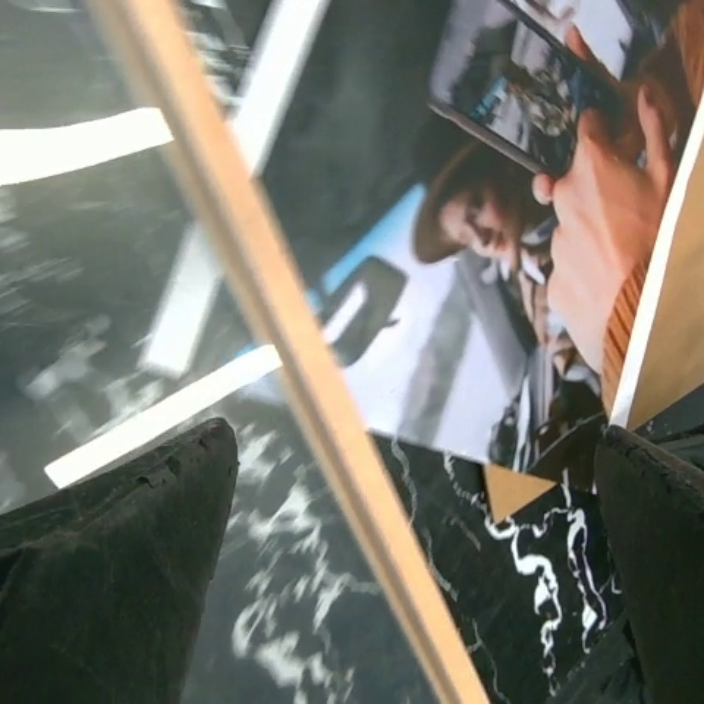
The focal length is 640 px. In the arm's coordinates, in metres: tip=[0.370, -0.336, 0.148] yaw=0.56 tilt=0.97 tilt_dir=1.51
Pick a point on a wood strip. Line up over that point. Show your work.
Wood strip: at (398, 565)
Going straight down, the gripper lands at: (209, 369)
Gap right in the image ≈ 0.078 m
Gap up in the image ≈ -0.098 m
Image right, in the arm's axes = (cos(yaw), sin(yaw)) = (cos(0.56), sin(0.56)) = (0.847, 0.531)
Image up, in the arm's axes = (-sin(yaw), cos(yaw)) = (-0.531, 0.847)
Move = gap right × image right + gap up × image up = 0.078 × (0.847, 0.531) + (-0.098) × (-0.531, 0.847) = (0.118, -0.042) m
Goal = tip + move = (0.370, -0.336) + (0.118, -0.042) = (0.488, -0.378) m
Length of the move = √(0.118² + (-0.042)²) = 0.125 m
Already lined up (within 0.02 m)? 0.125 ≥ 0.02, so no
